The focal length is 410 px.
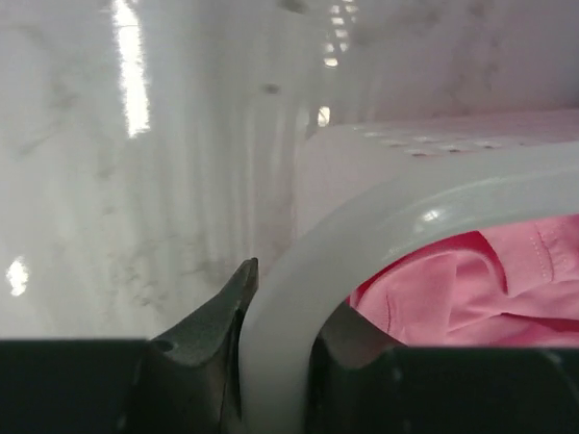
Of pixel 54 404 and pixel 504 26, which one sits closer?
pixel 54 404

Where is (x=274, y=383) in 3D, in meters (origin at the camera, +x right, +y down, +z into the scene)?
(-0.003, 0.034, 0.083)

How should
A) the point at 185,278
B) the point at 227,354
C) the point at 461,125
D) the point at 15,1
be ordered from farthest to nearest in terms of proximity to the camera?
the point at 185,278
the point at 461,125
the point at 15,1
the point at 227,354

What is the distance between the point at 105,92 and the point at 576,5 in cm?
19.9

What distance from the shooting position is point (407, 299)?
17.7cm

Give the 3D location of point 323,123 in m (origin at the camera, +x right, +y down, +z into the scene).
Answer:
(0.015, -0.042, 0.185)

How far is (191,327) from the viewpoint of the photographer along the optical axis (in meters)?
0.084

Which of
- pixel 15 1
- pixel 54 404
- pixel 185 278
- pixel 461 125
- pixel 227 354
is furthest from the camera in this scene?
pixel 185 278

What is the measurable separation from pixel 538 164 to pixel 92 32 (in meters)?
0.151

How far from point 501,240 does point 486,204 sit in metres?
0.096

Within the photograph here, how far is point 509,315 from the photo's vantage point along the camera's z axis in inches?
8.33

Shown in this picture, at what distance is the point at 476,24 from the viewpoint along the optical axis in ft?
0.558

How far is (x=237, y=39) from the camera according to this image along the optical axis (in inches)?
6.20

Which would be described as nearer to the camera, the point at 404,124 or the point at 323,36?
the point at 323,36

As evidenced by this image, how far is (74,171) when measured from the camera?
7.02 inches

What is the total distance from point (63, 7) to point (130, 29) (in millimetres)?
23

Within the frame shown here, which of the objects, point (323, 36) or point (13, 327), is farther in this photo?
point (13, 327)

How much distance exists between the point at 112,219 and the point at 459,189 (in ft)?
0.563

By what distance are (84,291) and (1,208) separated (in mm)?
62

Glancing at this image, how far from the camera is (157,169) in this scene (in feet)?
0.606

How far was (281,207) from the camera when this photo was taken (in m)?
0.210

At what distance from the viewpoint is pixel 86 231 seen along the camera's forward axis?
0.649ft

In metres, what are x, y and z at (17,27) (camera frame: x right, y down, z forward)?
(-0.098, -0.068, 0.142)
